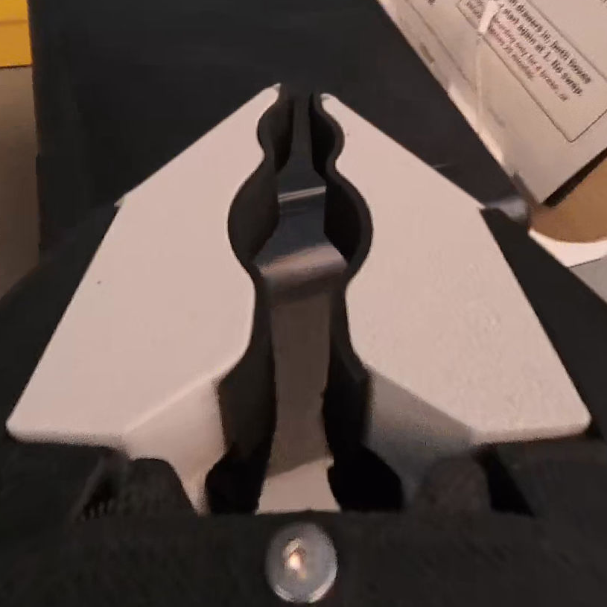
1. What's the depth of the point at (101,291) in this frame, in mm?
84 mm.
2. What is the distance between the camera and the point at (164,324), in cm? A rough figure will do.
8 cm.
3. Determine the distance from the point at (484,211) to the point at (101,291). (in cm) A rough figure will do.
6 cm.
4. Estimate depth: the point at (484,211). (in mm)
93 mm.
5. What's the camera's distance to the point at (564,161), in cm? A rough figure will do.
29 cm.
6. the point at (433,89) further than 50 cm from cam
No.
